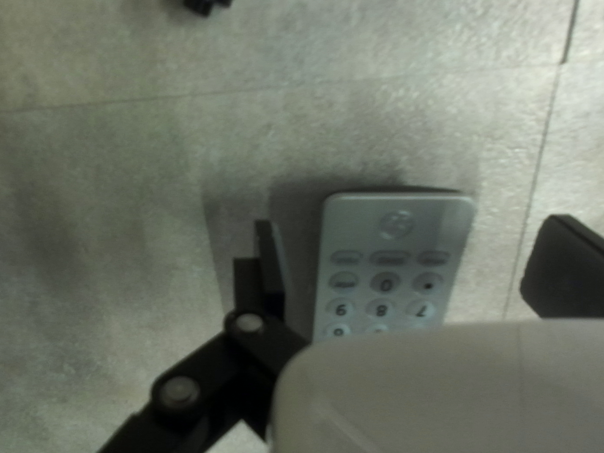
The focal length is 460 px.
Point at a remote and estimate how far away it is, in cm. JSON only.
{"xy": [392, 233], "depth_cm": 15.0}
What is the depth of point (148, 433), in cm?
9.3
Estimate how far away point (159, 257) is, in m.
0.193
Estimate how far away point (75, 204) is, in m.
0.183
